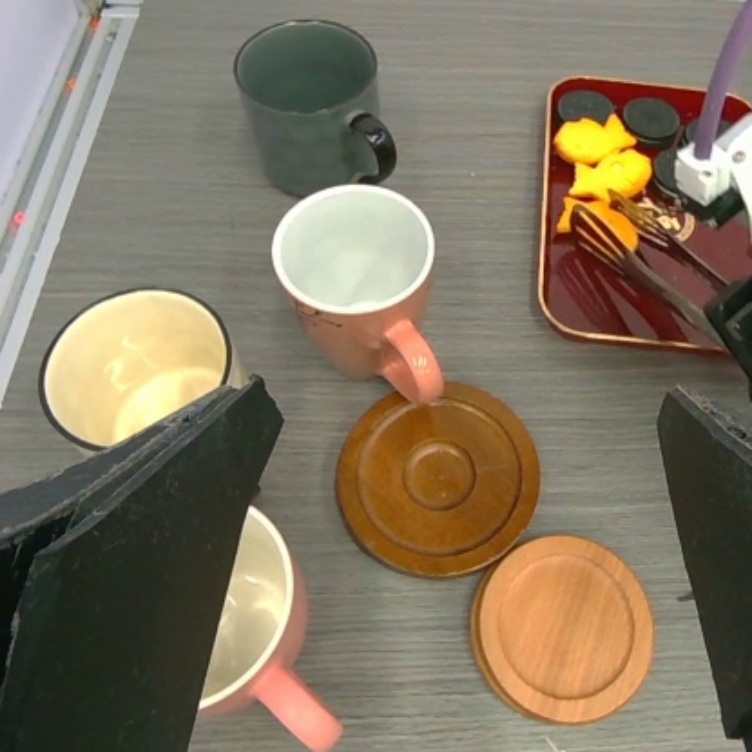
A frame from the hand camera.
Which would a vertical shutter slit moving right-to-left across the frame expose first, the dark green mug at (307, 73) or the cream mug at (138, 354)?
the dark green mug
In Hebrew reading order, which of the cream mug at (138, 354) or the dark green mug at (307, 73) would be read first?
the dark green mug
